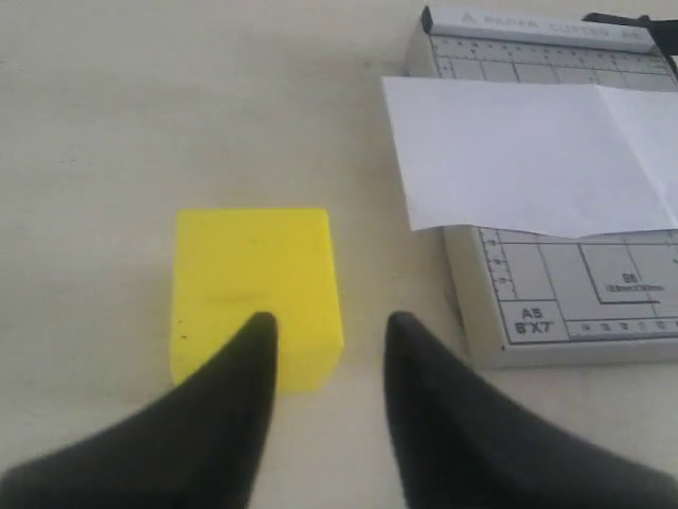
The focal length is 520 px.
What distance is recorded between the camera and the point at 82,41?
33.4 cm

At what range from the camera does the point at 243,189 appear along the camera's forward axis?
293 millimetres

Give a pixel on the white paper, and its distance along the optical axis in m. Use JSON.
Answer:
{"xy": [530, 159], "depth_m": 0.289}

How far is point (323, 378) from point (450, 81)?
0.622ft

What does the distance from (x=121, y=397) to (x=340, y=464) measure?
0.10m

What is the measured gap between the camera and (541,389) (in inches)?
10.22

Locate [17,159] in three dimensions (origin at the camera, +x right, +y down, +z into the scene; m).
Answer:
(-0.169, -0.038, 0.279)

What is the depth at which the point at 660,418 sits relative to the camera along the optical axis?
26.2 centimetres

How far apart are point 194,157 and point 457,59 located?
0.17 meters

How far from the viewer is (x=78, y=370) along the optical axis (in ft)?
0.74

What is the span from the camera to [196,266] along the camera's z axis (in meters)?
0.20

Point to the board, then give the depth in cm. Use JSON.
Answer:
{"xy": [572, 298], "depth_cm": 24.5}

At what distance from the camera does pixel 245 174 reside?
11.78 inches

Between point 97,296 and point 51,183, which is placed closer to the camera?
point 97,296

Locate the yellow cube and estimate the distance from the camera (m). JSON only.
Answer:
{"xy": [255, 287], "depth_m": 0.198}

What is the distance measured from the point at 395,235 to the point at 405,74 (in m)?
0.14

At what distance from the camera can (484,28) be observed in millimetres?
330

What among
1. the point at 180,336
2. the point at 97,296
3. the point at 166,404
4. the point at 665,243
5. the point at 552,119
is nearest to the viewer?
the point at 166,404

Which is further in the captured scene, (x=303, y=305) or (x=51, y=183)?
(x=51, y=183)

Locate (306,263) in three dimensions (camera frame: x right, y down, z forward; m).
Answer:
(-0.012, 0.013, 0.208)
